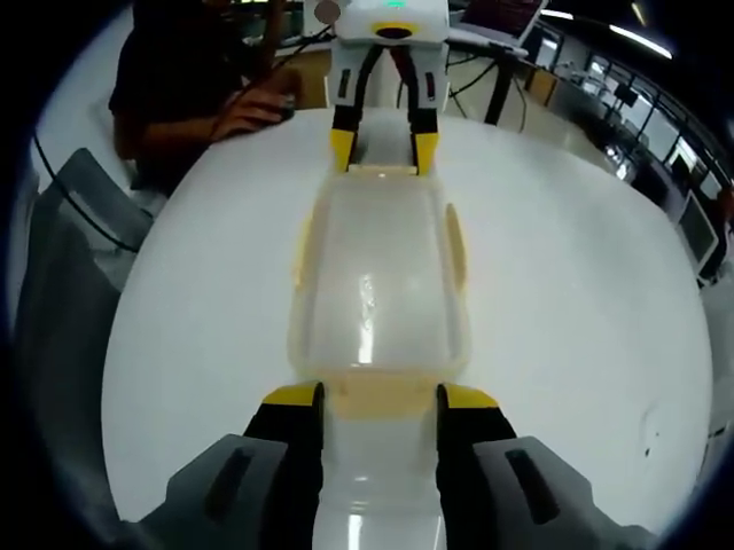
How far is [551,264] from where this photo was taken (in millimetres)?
179

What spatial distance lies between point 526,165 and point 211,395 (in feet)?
1.354

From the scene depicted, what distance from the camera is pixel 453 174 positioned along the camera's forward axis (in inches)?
9.01

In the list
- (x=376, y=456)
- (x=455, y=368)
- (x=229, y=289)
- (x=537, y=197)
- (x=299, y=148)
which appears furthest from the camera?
(x=299, y=148)

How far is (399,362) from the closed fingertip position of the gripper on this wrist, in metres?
0.012

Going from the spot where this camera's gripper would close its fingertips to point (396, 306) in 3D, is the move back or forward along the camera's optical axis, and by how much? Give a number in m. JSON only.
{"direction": "forward", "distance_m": 0.027}

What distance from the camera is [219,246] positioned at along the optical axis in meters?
0.178

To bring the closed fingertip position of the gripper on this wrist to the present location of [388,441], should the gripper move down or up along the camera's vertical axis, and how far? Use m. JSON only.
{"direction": "down", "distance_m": 0.038}

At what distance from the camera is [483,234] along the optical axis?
0.190m

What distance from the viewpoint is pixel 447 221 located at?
19.1cm

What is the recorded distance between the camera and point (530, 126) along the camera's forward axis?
204.0 cm

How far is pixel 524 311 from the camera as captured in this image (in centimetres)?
15.7

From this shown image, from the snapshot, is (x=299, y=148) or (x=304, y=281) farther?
(x=299, y=148)

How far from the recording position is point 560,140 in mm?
2027

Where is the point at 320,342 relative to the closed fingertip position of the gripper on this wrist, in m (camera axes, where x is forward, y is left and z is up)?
(0.016, 0.046, 0.016)

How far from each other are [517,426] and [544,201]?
0.775 feet

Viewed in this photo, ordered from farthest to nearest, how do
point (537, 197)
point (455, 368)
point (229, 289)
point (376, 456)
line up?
point (537, 197) > point (229, 289) > point (455, 368) > point (376, 456)

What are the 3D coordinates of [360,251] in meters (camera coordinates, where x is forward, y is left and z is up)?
(0.175, 0.012, 0.019)

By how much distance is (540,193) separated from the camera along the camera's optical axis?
0.751ft

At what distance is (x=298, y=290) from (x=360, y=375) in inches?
2.77

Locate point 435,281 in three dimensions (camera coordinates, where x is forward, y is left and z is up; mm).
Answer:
(165, -40, -2)

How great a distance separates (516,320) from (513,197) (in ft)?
0.458

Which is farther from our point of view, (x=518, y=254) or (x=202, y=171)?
(x=202, y=171)

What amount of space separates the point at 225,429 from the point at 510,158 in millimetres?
406

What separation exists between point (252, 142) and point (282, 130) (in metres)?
0.046

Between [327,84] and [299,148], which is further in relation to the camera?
[299,148]

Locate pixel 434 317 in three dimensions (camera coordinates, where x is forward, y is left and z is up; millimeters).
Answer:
(152, -37, -25)
